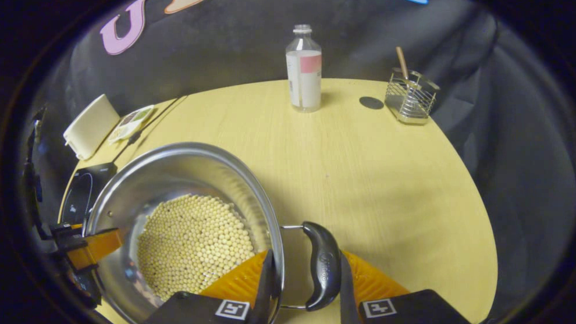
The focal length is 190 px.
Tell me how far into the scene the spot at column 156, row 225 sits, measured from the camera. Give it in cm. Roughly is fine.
20 centimeters
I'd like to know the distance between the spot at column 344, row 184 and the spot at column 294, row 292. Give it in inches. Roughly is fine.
6 inches
